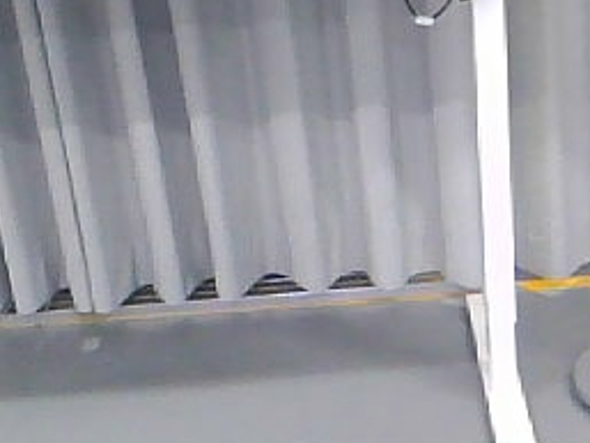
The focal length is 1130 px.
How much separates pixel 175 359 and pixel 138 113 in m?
0.447

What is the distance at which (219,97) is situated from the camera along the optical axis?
2102 mm

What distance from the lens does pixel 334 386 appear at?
1932mm

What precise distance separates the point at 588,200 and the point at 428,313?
1.256 ft

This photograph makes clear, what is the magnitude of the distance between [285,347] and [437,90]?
1.789ft

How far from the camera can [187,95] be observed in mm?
2075

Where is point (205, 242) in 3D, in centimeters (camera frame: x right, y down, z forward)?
(-17.1, 4.0, 224.4)

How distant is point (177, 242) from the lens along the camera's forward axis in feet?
7.292

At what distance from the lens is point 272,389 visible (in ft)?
6.381

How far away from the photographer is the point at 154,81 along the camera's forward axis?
6.878 ft

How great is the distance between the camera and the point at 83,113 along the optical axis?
210.8cm

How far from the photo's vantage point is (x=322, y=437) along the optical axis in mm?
1794

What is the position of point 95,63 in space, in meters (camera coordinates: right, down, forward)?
(-0.349, -0.281, 2.083)

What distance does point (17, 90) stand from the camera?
6.933ft

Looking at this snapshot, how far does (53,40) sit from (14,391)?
0.611 m

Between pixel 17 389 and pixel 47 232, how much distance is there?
328 mm

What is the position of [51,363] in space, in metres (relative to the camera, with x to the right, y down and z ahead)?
(-0.432, 0.257, 2.118)
